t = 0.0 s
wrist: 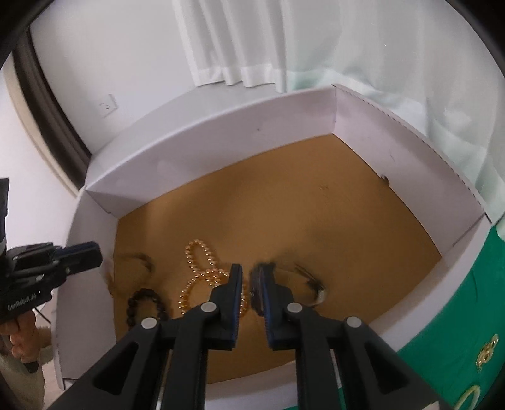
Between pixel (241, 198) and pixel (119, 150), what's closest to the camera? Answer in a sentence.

Weighing pixel (241, 198) against pixel (119, 150) for camera distance, the nearer is pixel (241, 198).

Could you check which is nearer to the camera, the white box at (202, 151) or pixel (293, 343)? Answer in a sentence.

In the depth comparison of the white box at (202, 151) and pixel (293, 343), the closer one is pixel (293, 343).

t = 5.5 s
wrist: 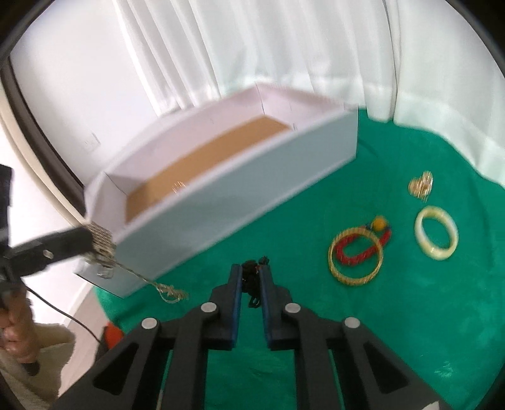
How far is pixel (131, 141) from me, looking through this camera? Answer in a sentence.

Looking through the camera, pixel (131, 141) is about 88.1 centimeters away.

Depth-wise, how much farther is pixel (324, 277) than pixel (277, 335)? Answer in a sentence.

The depth of pixel (324, 277) exceeds that of pixel (277, 335) by 13.6 centimeters.

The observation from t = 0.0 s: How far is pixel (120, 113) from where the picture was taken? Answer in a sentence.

The camera's distance to pixel (120, 113) comes out to 63.9 centimeters.

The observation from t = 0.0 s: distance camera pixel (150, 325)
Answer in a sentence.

Seen from the camera, pixel (150, 325) lies at a depth of 6.2 centimeters.

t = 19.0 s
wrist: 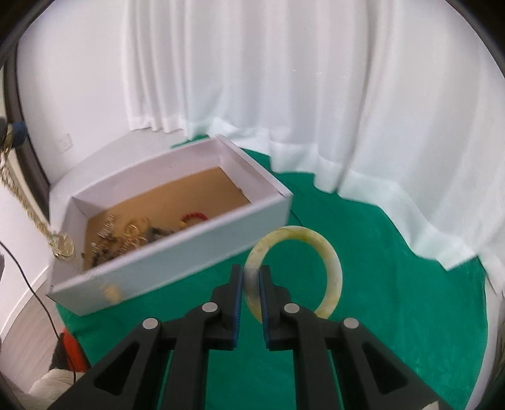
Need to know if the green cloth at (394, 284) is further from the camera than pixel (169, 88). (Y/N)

N

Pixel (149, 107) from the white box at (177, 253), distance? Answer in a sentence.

Going straight from pixel (149, 107) to the white box at (177, 253) covers 91.1 centimeters.

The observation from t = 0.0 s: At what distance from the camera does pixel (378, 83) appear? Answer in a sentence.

From where the picture was taken, pixel (378, 83) is about 25.4 centimeters away.

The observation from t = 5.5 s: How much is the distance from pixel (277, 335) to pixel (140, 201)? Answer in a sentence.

Pixel (277, 335) and pixel (140, 201) are 44.8 centimeters apart.

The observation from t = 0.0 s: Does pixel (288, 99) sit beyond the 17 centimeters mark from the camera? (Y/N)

Y

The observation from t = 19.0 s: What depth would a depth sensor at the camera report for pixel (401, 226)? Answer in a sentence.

The distance from the camera to pixel (401, 226) is 37.5 centimeters.

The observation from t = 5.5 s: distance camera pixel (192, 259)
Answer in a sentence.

From the lens, pixel (192, 259) is about 27.0 centimeters away.

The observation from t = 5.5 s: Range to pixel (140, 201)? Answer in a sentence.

The z-distance from the camera to pixel (140, 201) is 40.9 centimeters.

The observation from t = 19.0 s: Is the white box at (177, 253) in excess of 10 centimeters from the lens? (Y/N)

Y

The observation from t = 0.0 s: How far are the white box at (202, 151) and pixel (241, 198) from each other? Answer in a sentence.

A string stretched from the white box at (202, 151) to pixel (241, 198) would measure 9.2 centimeters.

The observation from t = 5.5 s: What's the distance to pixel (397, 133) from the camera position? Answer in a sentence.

The z-distance from the camera to pixel (397, 133) is 30.3 centimeters.

